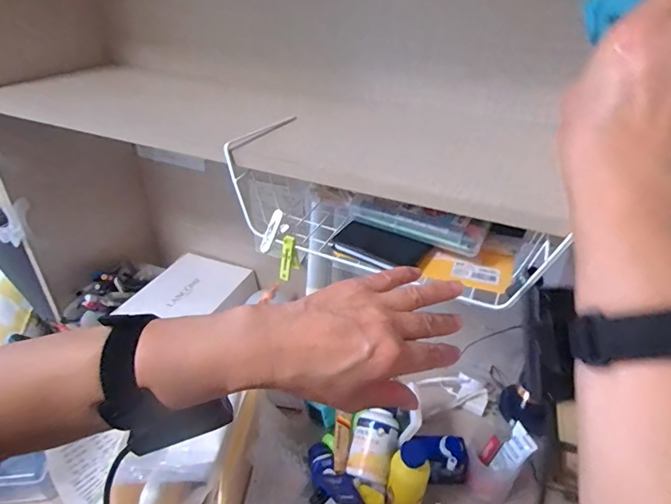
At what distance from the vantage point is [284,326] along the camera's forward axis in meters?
0.28

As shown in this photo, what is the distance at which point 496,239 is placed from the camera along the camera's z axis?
20.05 inches

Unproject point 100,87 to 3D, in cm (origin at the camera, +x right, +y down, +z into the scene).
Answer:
(-40.2, -28.1, 75.4)

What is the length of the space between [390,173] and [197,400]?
1.643ft

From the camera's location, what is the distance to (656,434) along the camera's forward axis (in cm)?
19.6

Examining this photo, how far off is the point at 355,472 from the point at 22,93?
79.3 centimetres

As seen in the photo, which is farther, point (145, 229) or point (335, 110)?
point (145, 229)

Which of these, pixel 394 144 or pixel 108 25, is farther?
pixel 108 25

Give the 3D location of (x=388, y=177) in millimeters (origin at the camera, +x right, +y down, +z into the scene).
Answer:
(84, -119, 697)

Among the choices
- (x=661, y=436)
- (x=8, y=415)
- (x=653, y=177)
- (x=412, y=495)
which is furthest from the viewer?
(x=412, y=495)

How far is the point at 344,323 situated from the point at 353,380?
0.04 m

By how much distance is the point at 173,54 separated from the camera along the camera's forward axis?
758 millimetres

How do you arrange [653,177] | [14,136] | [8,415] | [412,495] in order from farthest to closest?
[14,136] → [412,495] → [8,415] → [653,177]

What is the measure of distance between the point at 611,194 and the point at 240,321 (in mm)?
222

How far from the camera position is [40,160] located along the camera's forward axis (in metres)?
0.78

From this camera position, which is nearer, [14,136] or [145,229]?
[14,136]

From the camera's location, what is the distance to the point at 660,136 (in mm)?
216

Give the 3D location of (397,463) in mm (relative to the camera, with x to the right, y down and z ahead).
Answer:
(89, 304, 635)

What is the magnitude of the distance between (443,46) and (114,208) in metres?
0.70

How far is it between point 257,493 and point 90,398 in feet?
1.35

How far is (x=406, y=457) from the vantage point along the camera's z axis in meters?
0.62

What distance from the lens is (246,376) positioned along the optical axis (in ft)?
0.88

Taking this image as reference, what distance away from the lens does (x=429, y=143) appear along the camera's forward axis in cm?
66.0
